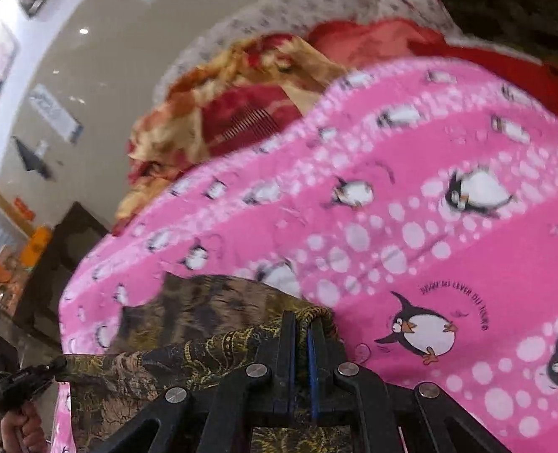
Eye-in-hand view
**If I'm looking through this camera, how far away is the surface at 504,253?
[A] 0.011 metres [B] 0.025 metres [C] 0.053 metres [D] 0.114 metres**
D

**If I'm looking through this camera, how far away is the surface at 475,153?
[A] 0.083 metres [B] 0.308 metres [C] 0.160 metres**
C

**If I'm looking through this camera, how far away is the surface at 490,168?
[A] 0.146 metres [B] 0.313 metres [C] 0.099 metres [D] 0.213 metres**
A

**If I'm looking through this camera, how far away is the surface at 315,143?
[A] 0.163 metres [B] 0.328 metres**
B

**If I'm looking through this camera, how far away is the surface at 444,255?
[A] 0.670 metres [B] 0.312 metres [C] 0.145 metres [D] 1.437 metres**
C

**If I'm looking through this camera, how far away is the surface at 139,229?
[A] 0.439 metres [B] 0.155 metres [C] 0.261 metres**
A

